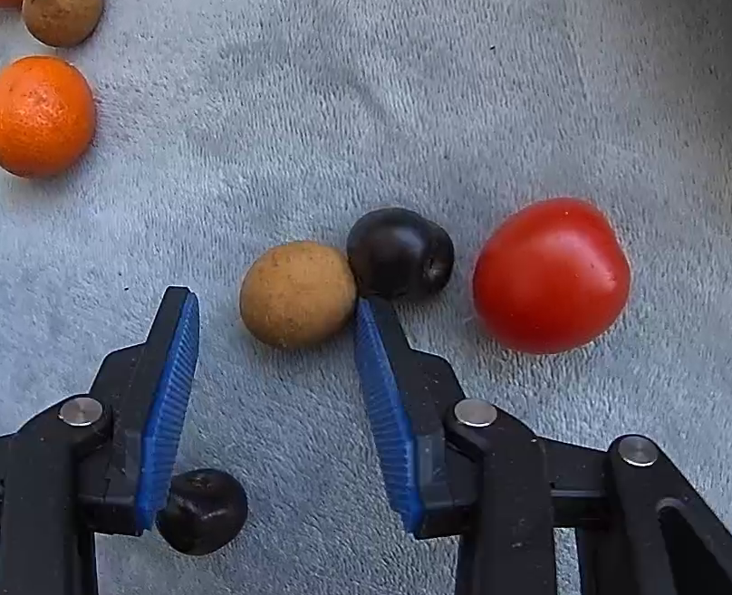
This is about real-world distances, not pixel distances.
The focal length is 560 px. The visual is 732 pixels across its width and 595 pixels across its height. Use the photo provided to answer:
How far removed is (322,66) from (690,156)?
95mm

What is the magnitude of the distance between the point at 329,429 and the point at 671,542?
0.088 meters

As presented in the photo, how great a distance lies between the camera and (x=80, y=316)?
151 mm

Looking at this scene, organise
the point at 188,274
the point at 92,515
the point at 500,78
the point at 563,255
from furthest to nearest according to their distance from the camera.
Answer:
the point at 188,274 → the point at 500,78 → the point at 563,255 → the point at 92,515

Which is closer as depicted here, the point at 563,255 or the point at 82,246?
the point at 563,255

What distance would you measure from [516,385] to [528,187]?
0.149ft

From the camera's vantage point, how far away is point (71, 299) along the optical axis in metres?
0.151

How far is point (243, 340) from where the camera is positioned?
140 mm

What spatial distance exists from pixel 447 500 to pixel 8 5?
200 mm

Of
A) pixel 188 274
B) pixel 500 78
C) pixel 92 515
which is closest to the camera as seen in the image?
pixel 92 515

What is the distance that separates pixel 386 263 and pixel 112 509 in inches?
2.97

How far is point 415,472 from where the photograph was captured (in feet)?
0.257

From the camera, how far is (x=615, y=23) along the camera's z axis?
115 millimetres

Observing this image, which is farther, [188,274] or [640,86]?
[188,274]

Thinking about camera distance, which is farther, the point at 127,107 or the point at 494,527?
the point at 127,107

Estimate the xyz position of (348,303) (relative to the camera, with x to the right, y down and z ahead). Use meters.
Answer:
(-0.004, 0.001, 0.123)

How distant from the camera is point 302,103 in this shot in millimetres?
134

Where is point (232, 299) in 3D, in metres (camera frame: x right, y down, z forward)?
(-0.034, 0.001, 0.141)

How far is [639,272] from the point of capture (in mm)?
119

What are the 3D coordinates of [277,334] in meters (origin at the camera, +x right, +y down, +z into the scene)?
(-0.019, 0.008, 0.122)

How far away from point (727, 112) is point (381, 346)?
0.099m

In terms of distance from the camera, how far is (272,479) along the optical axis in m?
0.141

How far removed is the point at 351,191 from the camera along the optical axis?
133mm
